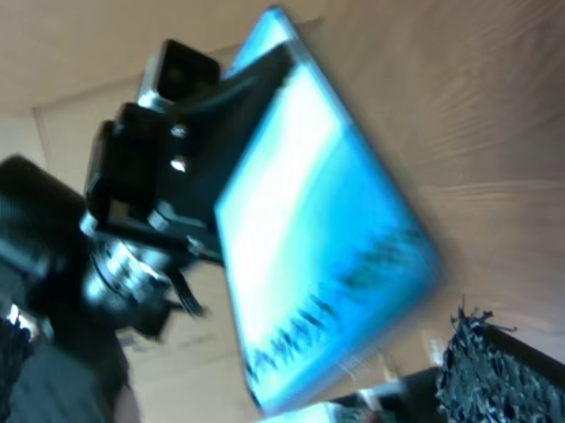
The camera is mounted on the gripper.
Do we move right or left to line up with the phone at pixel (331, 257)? Going by the photo, right.
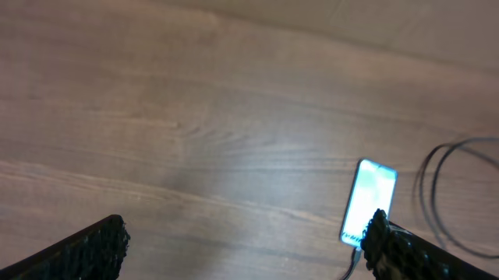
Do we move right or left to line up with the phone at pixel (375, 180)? Going by the photo, right.
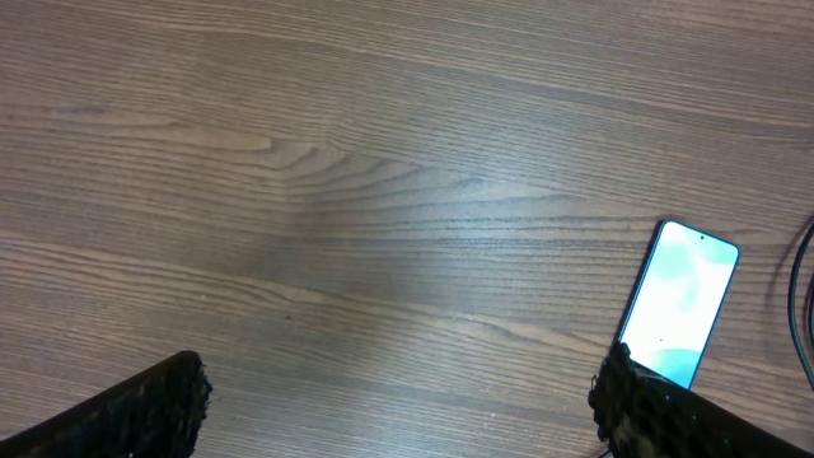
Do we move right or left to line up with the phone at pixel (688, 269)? Going by the photo, right.
